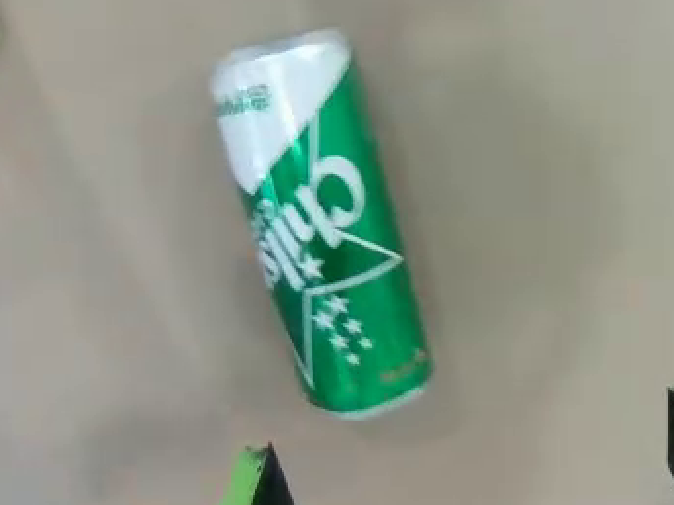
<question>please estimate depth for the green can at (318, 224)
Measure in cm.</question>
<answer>I'd estimate 22.9 cm.</answer>
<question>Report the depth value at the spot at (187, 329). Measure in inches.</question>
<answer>11.3 in or so.</answer>
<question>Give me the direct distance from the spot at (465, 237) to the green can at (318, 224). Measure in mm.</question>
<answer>Roughly 77 mm.</answer>
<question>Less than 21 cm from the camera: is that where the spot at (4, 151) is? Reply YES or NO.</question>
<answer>NO</answer>
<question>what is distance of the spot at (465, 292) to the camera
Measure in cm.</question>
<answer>Somewhere near 28.7 cm.</answer>
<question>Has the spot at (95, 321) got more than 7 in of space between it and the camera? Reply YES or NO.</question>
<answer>YES</answer>
